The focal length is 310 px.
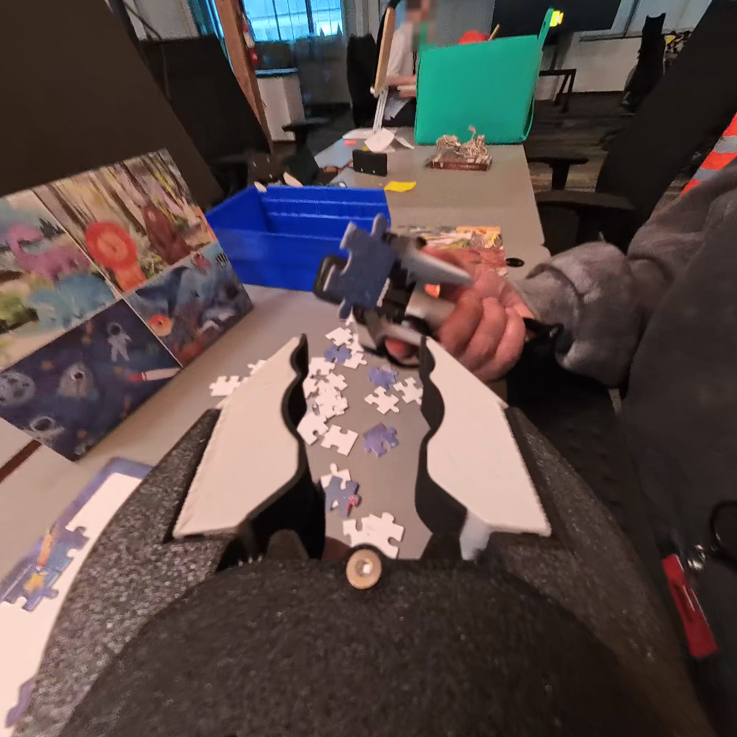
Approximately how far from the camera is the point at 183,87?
1.187 meters

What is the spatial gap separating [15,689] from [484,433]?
0.361 metres

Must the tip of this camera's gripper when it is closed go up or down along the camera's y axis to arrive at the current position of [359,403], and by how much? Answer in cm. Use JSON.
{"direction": "down", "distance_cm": 5.5}

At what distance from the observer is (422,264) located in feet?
0.609

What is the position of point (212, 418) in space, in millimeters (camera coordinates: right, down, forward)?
(-44, 14, 88)

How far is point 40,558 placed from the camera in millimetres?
267

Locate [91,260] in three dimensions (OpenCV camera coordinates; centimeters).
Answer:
(-28.9, -11.2, 32.2)

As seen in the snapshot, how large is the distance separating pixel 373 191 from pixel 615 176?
2.893ft

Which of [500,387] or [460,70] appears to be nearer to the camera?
[500,387]

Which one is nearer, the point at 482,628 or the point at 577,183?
the point at 482,628

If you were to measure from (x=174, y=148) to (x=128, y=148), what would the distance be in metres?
0.060

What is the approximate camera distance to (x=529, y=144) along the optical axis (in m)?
3.408

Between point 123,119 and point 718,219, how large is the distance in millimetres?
612

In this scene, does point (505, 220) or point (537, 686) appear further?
point (505, 220)

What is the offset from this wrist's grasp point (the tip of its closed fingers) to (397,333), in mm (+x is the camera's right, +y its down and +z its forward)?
(18, -7, 39)

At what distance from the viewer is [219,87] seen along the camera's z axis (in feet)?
4.262

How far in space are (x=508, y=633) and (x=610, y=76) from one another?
22.920 ft

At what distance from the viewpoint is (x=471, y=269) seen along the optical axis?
0.830 feet

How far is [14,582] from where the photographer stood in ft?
0.838

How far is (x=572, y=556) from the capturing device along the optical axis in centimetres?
5.7

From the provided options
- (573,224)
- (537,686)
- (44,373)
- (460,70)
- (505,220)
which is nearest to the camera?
(537,686)

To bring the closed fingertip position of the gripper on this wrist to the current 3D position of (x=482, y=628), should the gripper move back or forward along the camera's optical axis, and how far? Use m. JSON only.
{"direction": "back", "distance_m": 0.108}

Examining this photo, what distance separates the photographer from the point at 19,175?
0.306 metres

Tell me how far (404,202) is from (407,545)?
78.6 cm

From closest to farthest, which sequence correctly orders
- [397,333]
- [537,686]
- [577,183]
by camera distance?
[537,686] → [397,333] → [577,183]

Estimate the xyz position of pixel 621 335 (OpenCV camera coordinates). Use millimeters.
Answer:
(234, -31, 286)

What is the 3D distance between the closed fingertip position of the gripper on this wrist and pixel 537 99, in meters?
6.763
